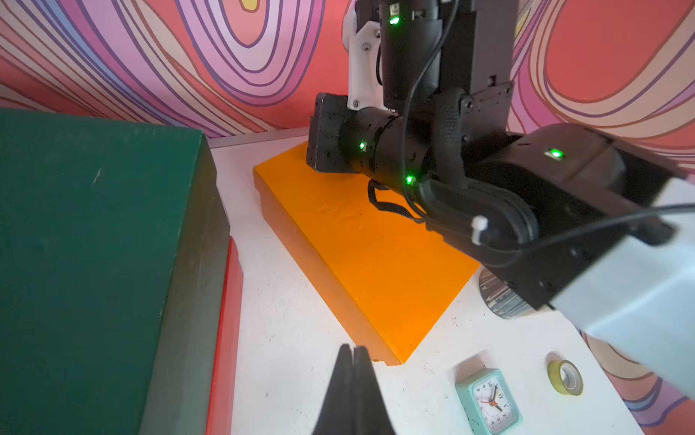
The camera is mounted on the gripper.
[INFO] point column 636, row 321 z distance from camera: 11.1 cm.
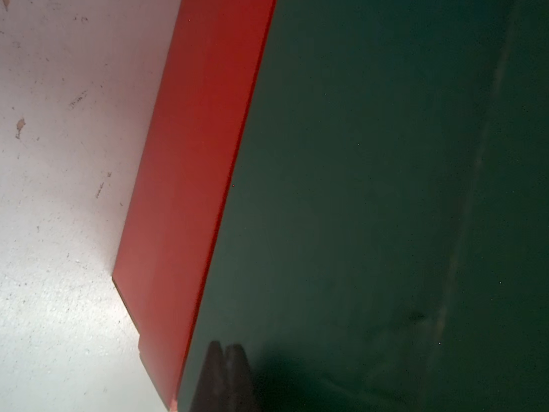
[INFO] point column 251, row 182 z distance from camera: 11.5 cm.
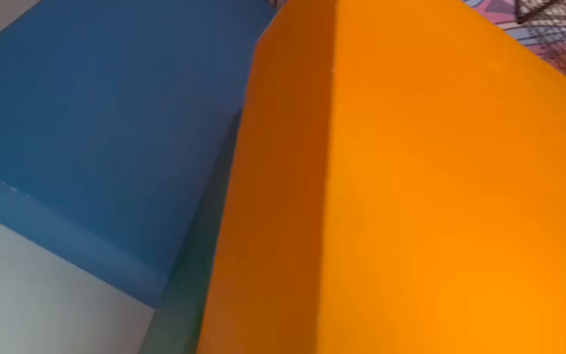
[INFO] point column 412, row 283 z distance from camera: 16.7 cm.
